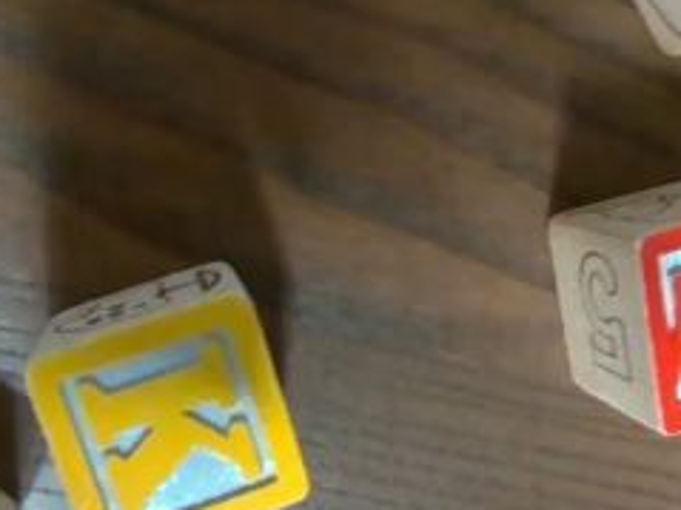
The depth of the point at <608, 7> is 15.5 cm.
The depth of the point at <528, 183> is 15.6 cm.
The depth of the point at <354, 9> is 14.6 cm.
